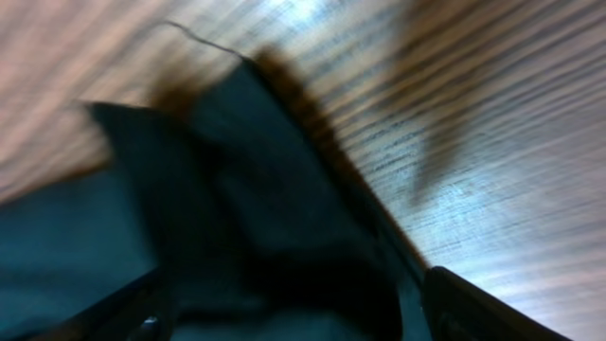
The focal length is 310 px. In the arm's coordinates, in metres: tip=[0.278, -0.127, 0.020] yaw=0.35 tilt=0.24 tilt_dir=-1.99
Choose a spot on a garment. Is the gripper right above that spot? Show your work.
Garment: pixel (228, 207)
Going straight down, the gripper lands at: (310, 231)
Gap right in the image ≈ -0.030 m
Gap up in the image ≈ 0.007 m
Image right, in the arm's axes = (cos(yaw), sin(yaw)) = (cos(0.35), sin(0.35)) = (0.939, 0.343)
Image up, in the arm's axes = (-sin(yaw), cos(yaw)) = (-0.343, 0.939)
Move = gap right * image right + gap up * image up = -0.030 * (0.939, 0.343) + 0.007 * (-0.343, 0.939) = (-0.031, -0.004) m
New position = tip + move = (0.278, -0.127) + (-0.031, -0.004) = (0.247, -0.131) m
Distance to move = sqrt((-0.031)^2 + (-0.004)^2) = 0.031 m
Lined up (within 0.02 m)? 0.031 >= 0.02, so no
